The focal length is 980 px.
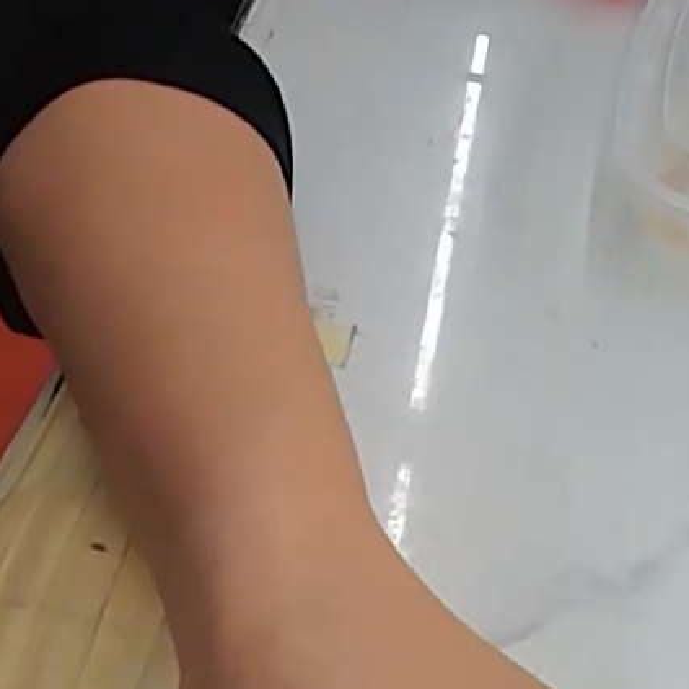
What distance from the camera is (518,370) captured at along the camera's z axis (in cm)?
30.0

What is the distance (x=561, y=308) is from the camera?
309 millimetres

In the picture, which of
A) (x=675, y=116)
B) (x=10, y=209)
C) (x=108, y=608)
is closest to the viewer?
(x=108, y=608)

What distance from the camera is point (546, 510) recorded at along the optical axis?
27.1 centimetres

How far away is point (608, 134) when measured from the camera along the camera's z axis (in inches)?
12.63

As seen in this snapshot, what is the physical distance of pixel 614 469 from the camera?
10.82 inches

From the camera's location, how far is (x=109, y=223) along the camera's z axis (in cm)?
24.7

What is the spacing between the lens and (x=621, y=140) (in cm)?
31.1

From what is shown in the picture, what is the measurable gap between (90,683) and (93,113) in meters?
0.14

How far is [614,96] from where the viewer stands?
0.34 meters

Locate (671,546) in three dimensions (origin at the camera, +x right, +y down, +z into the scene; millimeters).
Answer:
(87, 53, 257)

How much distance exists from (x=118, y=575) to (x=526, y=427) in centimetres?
12.4

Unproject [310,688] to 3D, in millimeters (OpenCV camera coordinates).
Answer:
(-5, 52, 149)

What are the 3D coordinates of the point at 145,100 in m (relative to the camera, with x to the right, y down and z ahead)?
(-0.052, -0.064, 0.262)

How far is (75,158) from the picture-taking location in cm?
25.7

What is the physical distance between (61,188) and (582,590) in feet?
0.56

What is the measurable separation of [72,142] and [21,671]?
0.13m

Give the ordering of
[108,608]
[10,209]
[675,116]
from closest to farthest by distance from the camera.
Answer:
[108,608], [10,209], [675,116]

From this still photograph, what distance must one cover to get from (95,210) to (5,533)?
0.08m

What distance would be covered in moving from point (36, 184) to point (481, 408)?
14.1cm

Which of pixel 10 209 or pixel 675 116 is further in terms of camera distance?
pixel 675 116
